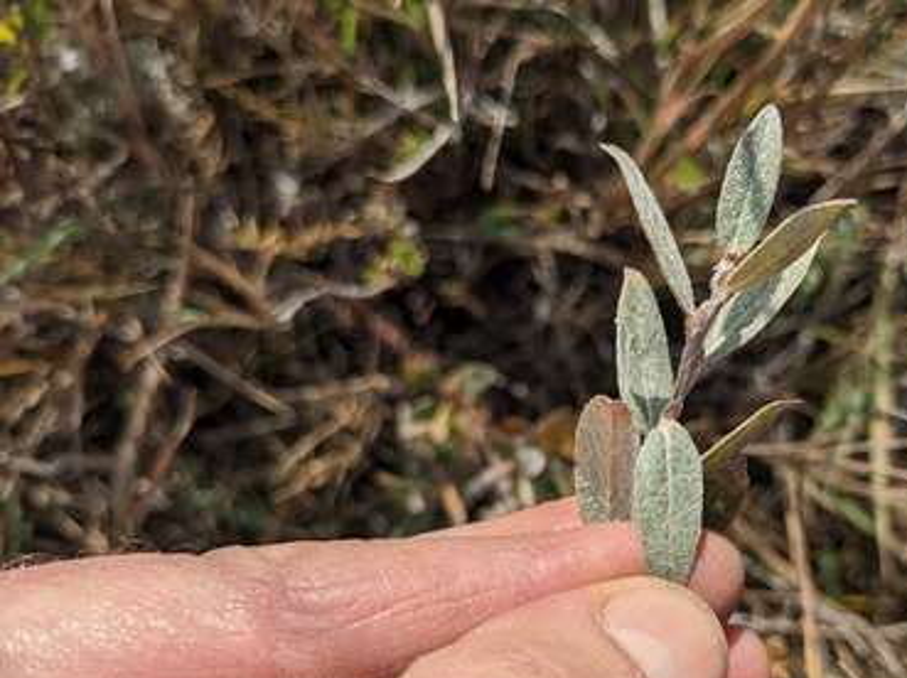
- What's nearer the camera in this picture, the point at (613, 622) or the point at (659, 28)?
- The point at (613, 622).
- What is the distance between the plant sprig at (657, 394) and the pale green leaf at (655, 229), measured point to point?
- Roughly 0.8 inches.
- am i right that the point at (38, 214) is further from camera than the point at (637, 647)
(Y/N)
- Y.
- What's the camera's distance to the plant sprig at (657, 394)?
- Roughly 8.9 inches.
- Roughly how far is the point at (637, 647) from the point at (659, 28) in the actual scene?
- Roughly 5.4 inches.
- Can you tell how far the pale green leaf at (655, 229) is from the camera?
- Roughly 8.6 inches.
